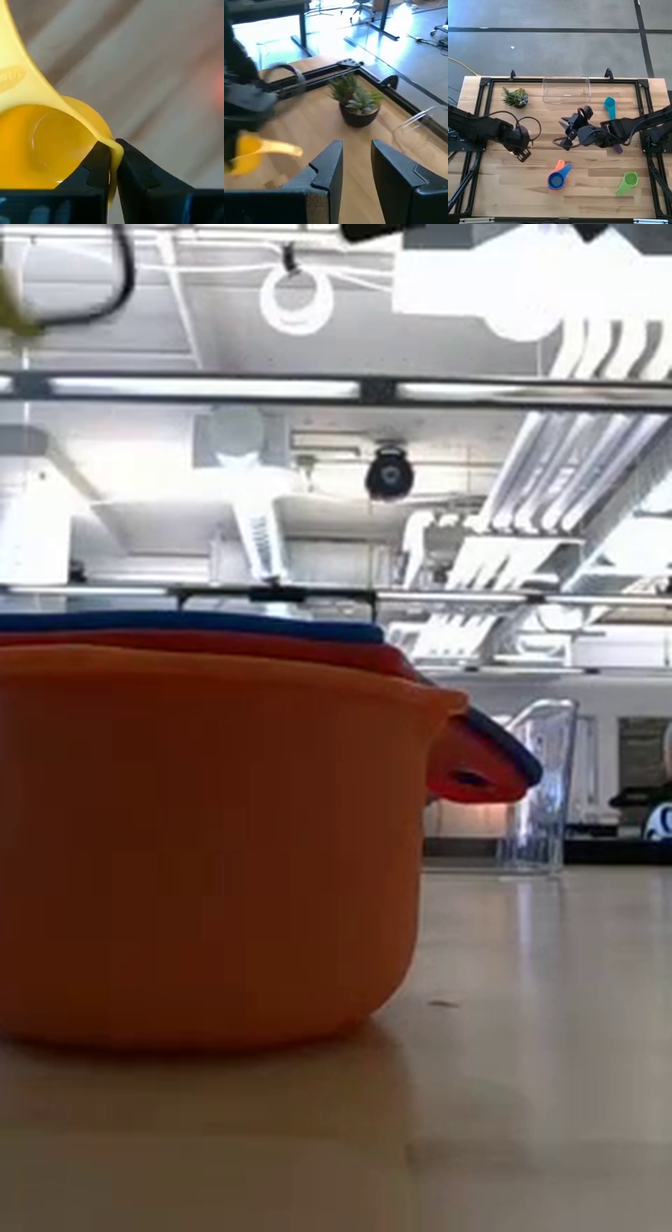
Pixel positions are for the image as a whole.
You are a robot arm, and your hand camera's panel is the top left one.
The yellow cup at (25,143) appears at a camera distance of 11.9 centimetres.
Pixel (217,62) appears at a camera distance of 24.3 centimetres.
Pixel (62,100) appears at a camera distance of 8.5 centimetres.
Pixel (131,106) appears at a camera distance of 21.8 centimetres.
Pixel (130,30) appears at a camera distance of 20.1 centimetres.
